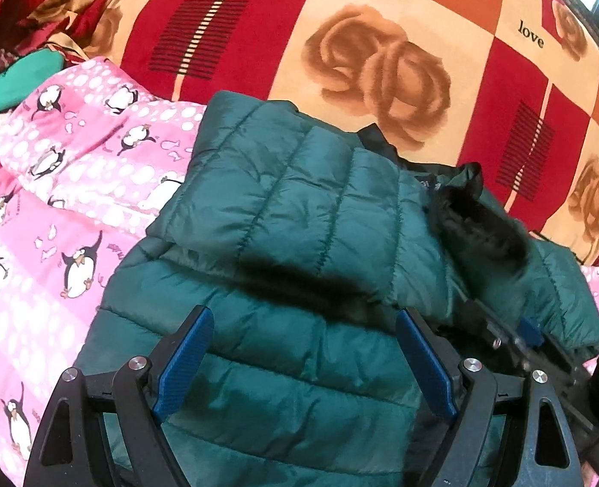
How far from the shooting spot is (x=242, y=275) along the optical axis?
153 millimetres

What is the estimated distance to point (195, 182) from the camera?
6.16 inches

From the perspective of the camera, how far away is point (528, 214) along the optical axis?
310mm

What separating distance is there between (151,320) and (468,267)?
8.67 inches

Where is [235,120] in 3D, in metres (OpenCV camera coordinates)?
(-0.052, -0.100, 0.195)

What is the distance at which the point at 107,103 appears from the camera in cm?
24.5

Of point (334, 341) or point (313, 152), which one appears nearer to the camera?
point (334, 341)

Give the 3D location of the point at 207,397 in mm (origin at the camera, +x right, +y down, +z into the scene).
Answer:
(-47, 78, 111)

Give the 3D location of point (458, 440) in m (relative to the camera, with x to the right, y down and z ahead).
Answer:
(0.037, 0.046, 0.041)

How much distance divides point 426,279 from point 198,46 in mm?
391

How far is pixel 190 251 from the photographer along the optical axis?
0.498 feet

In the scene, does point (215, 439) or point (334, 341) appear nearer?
point (215, 439)

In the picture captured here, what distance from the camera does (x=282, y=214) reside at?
0.17 meters

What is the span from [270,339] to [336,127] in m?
0.25

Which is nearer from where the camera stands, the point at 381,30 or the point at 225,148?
the point at 225,148

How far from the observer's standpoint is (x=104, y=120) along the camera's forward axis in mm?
238

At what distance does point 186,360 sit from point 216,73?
1.129ft

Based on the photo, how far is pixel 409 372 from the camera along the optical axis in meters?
0.15

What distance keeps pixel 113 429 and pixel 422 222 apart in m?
0.26

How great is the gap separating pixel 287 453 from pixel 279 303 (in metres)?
0.09

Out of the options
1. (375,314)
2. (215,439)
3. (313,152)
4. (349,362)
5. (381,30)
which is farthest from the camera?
(381,30)

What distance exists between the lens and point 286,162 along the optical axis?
0.627ft

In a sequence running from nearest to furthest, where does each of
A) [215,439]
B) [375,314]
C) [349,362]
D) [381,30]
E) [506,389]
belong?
[506,389] < [215,439] < [349,362] < [375,314] < [381,30]
